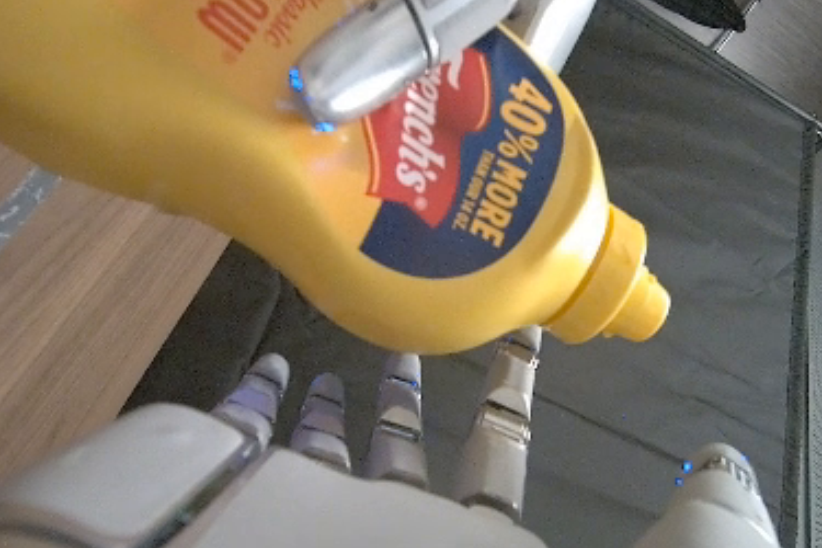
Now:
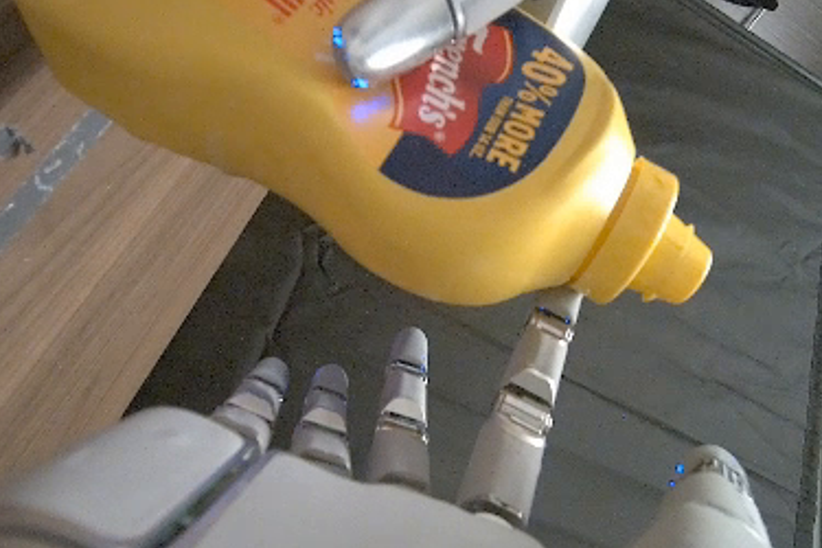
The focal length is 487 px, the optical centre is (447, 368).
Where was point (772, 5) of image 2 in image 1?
[740, 27]
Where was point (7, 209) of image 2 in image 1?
out of view
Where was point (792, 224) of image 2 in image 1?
[765, 241]
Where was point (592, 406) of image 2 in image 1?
[569, 424]
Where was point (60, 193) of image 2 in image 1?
[18, 239]
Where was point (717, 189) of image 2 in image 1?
[691, 208]
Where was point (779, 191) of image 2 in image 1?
[750, 209]
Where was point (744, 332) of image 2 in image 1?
[720, 348]
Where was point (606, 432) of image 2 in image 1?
[586, 453]
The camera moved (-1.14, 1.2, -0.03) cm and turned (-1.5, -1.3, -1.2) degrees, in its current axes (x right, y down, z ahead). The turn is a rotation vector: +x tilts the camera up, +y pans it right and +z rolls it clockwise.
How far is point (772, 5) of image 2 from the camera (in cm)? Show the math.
In image 1: (740, 27)
Lens distortion: small, but non-square pixels can throw off triangulation
Depth: about 144.3 cm
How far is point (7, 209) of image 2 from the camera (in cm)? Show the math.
In image 1: out of view, so can't triangulate
Depth: about 23.2 cm
